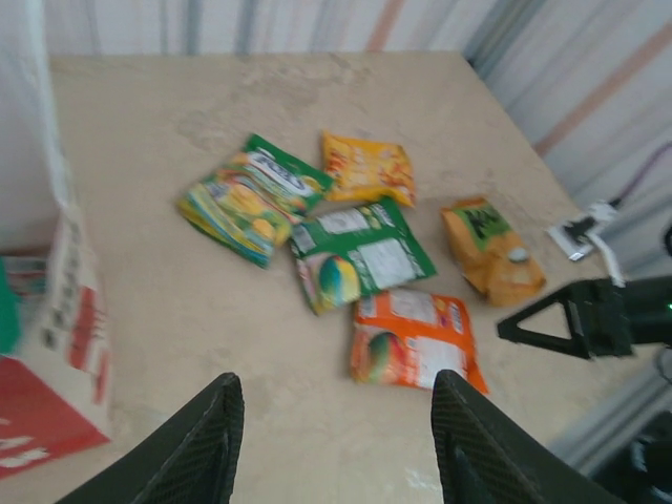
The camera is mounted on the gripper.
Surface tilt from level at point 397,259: 3°
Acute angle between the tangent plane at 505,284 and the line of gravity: 75°
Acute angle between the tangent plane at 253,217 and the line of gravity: 84°
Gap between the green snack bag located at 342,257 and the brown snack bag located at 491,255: 5 centimeters
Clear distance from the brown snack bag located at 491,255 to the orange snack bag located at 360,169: 4 centimeters
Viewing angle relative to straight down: 35°
